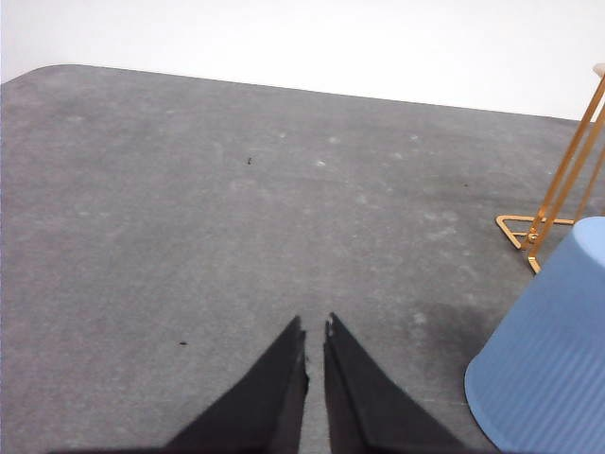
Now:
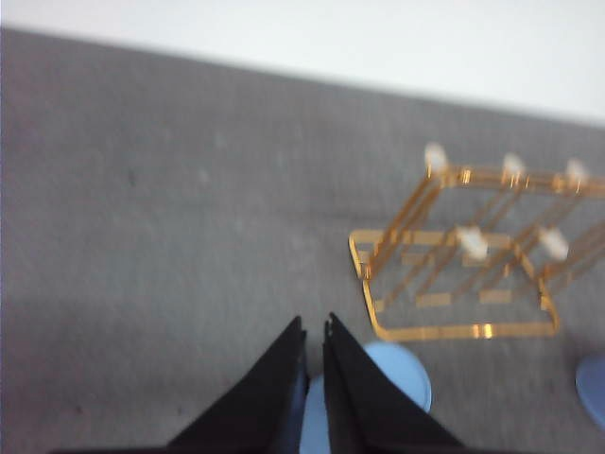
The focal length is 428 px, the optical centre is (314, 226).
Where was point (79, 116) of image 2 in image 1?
[201, 121]
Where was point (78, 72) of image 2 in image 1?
[202, 97]
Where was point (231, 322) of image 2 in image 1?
[363, 278]
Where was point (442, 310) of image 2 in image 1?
out of view
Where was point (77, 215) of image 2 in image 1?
[195, 182]
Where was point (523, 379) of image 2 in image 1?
out of view
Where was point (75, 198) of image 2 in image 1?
[193, 171]
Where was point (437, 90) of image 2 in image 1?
[560, 111]
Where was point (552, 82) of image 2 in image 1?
out of view
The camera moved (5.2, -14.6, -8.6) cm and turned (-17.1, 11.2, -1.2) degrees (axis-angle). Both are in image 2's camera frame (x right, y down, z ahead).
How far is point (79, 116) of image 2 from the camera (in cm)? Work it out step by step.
In image 1: (201, 121)
Lens distortion: small
Without the rotation = (201, 121) rotated by (17.1, -11.2, 1.2) degrees = (85, -51)
Shift in y = -51 - 116 = -167 px
Pixels from centre = -51 - 226 = -277 px
Depth = (focal length * move down - pixels from centre * move ahead) / shift = (428 * (-14.6) - (-277) * (-8.6)) / (-167) = (-6248.8 - 2382.2) / (-167) = -8631 / (-167) = 51.7 cm
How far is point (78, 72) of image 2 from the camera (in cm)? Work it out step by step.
In image 1: (202, 97)
Lens distortion: small
Without the rotation = (202, 97) rotated by (17.1, -11.2, 1.2) degrees = (84, -85)
Shift in y = -85 - 72 = -157 px
Pixels from centre = -85 - 226 = -311 px
Depth = (focal length * move down - pixels from centre * move ahead) / shift = (428 * (-14.6) - (-311) * (-8.6)) / (-157) = (-6248.8 - 2674.6) / (-157) = -8923.4 / (-157) = 56.8 cm
